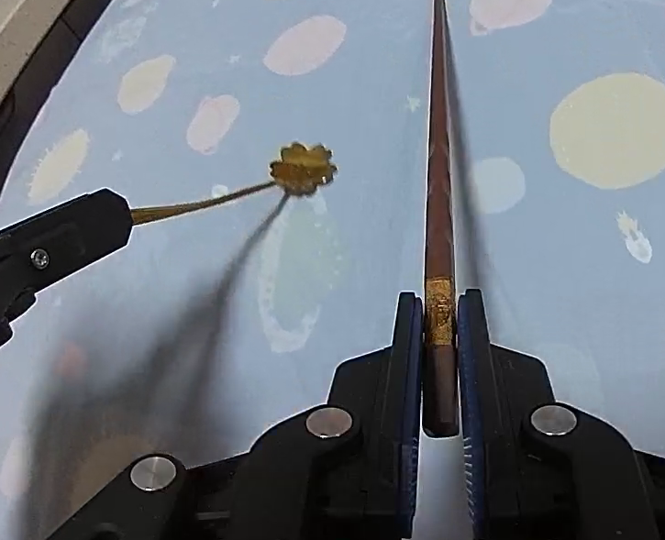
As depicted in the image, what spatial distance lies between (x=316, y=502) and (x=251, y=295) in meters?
0.16

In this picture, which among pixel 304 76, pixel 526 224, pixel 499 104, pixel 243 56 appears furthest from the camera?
pixel 243 56

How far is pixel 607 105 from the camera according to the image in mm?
190

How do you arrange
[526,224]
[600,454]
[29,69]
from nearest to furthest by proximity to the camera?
[600,454], [526,224], [29,69]

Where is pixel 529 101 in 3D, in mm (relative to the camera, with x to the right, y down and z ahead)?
(77, -66, 208)

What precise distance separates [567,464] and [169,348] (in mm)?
193

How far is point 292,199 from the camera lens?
0.24 meters

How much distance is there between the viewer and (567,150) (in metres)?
0.19

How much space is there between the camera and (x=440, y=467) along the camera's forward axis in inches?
6.42

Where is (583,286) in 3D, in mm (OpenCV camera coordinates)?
(78, 7, 167)

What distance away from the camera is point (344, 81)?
0.849ft

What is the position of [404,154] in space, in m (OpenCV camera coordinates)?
(0.028, -0.046, 0.224)

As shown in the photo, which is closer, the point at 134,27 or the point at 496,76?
the point at 496,76

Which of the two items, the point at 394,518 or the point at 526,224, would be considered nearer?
the point at 394,518

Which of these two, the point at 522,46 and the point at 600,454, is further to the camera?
the point at 522,46

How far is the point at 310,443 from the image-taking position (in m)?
0.08

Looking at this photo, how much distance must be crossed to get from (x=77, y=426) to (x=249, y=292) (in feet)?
0.35

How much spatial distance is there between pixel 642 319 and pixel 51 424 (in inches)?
10.03

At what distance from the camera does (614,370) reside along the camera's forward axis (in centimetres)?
15.2

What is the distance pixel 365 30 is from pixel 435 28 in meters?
0.04

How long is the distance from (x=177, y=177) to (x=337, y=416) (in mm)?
226

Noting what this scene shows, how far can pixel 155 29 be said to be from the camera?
0.38 metres

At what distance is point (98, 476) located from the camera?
8.66 inches
